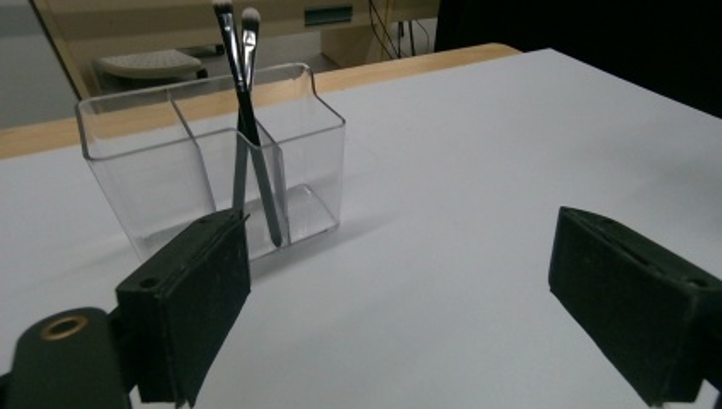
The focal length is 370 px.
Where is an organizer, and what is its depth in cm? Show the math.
Pixel: (176, 191)
Edges: (103, 190), (343, 149)
Span in pixels = sqrt((343 - 103)^2 + (190 - 149)^2) = 243 px
True span: about 12.4 cm
Depth = focal length * true span / span in pixels = 370 * 12.4 / 243 = 18.9 cm
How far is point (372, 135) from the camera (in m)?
0.370
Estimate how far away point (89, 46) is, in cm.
113.1
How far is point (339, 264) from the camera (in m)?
0.247
